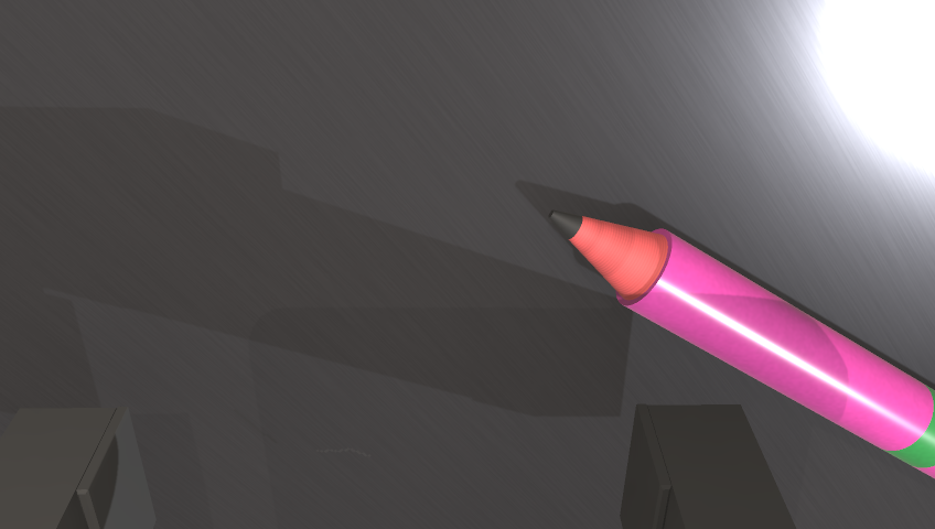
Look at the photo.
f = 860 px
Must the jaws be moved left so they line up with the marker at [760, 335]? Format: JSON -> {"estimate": false}
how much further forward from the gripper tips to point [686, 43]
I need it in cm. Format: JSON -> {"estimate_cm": 1.7}
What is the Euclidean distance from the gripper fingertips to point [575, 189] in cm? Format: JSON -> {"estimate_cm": 4.5}
